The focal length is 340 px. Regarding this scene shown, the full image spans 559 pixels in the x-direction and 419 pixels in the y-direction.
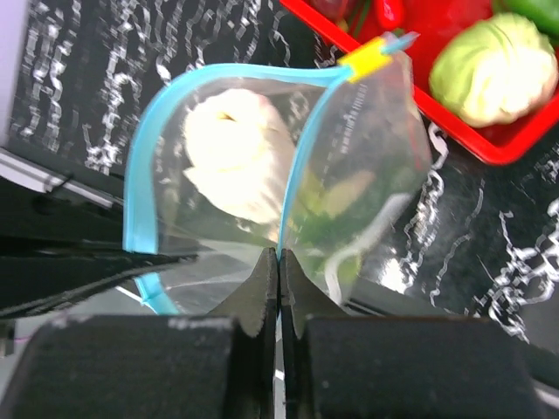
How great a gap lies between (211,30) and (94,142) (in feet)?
0.86

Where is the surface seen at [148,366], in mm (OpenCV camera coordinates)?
(-12, 14, 31)

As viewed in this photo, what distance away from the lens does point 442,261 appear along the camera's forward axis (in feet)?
1.25

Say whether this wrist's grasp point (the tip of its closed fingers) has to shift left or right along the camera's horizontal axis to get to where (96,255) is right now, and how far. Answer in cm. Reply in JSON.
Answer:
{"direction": "left", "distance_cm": 7.5}

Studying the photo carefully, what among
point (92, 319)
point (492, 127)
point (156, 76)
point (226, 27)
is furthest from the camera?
point (156, 76)

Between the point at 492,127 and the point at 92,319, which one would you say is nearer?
the point at 92,319

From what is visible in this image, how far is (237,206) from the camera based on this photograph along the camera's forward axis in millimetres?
159

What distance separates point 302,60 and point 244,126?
32.0 cm

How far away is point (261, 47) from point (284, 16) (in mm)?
47

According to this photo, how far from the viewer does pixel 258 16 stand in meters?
0.44

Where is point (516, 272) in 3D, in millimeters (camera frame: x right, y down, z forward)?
(246, 63, 357)

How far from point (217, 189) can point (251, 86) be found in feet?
0.16

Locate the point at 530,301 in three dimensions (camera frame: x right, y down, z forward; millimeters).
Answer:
(259, 92, 354)

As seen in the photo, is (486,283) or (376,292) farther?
(376,292)

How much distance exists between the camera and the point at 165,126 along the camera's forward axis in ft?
0.47

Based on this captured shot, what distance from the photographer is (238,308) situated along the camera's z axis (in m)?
0.08

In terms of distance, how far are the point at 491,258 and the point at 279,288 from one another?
346 millimetres

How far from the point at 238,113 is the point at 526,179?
0.34 meters

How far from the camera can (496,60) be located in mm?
274

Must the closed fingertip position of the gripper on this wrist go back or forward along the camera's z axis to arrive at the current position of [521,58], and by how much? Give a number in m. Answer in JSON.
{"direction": "forward", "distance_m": 0.122}

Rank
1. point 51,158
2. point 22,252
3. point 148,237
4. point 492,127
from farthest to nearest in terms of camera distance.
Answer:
point 51,158 → point 492,127 → point 148,237 → point 22,252

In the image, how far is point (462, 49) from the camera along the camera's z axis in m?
0.29

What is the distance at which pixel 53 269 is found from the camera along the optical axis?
0.408 feet

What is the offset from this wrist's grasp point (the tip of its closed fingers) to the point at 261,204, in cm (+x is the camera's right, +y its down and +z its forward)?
(-0.8, -2.3, 1.0)

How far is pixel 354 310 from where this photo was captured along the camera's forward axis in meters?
0.42

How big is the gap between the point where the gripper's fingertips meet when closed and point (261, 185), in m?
0.03

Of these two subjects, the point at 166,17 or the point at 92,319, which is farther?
the point at 166,17
